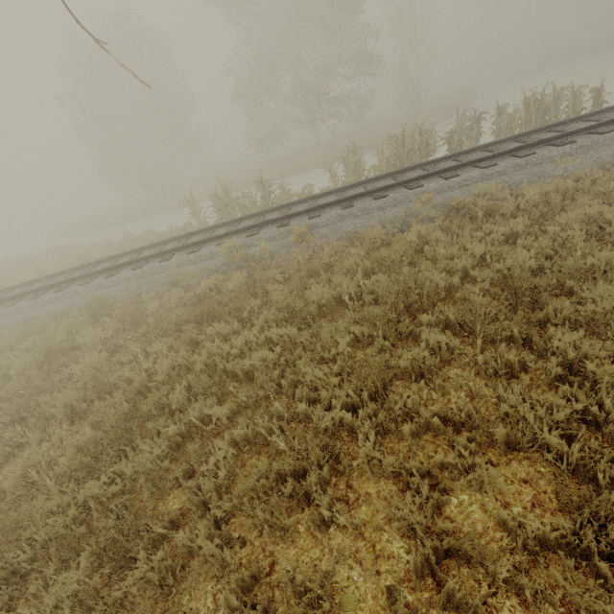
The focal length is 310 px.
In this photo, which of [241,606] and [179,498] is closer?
[241,606]

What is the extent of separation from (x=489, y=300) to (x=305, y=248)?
4489 millimetres

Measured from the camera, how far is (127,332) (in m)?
6.82

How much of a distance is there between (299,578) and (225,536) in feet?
3.15

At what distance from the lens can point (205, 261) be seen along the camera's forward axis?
9.07 m

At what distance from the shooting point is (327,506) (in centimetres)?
279

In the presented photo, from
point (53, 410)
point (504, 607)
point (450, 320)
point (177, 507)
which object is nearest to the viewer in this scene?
point (504, 607)

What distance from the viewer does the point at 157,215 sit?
25.5 m

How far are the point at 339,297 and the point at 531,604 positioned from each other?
4549 millimetres

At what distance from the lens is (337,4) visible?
21.7 m

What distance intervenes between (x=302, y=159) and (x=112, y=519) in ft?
86.9

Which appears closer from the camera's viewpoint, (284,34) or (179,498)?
(179,498)

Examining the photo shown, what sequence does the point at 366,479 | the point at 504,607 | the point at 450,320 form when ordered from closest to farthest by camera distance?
the point at 504,607, the point at 366,479, the point at 450,320

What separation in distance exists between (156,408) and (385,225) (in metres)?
6.29

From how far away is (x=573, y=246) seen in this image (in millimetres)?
4887

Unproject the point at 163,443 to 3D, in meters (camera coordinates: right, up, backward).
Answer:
(-1.87, -1.78, -4.00)

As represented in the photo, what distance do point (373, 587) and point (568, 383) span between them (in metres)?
2.88

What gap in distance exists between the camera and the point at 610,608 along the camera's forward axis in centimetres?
155

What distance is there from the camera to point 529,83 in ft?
98.4

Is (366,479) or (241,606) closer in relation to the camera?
(241,606)

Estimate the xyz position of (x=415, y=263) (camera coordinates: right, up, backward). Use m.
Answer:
(2.18, 0.88, -6.16)

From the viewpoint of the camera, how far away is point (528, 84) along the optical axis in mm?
29547
